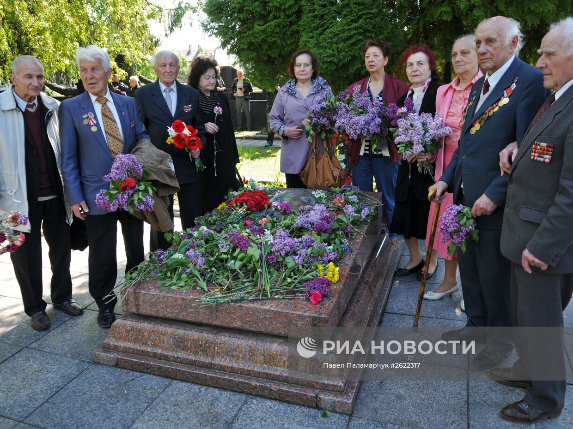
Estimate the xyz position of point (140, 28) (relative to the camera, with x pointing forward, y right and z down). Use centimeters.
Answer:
(1161, -367, -469)

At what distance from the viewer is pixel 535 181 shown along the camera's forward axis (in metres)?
2.19

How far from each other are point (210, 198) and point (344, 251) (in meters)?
2.11

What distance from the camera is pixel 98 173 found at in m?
3.46

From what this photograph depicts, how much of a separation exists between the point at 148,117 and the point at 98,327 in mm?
1919

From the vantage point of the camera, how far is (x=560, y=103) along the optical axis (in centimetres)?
210

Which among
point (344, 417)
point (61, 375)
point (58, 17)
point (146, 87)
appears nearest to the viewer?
point (344, 417)

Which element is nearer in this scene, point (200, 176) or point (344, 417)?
point (344, 417)

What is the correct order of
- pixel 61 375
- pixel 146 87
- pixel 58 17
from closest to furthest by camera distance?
pixel 61 375 < pixel 146 87 < pixel 58 17

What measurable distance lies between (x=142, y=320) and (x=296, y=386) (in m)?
1.15

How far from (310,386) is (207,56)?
371cm

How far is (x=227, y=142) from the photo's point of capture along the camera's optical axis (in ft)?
16.2

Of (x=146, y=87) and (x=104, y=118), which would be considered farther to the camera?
(x=146, y=87)

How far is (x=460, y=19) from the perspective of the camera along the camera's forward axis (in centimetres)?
619

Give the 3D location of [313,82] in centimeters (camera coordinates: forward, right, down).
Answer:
(471, 27, -135)

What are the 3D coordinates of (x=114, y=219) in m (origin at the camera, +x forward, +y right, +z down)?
(3.59, -1.34, 0.04)

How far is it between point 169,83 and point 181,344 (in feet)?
8.18

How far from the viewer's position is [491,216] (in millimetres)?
2632

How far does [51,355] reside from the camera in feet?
10.7

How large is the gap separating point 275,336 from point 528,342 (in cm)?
139

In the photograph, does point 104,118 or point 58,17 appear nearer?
point 104,118

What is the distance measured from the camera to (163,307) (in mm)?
2990

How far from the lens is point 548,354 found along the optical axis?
91.6 inches
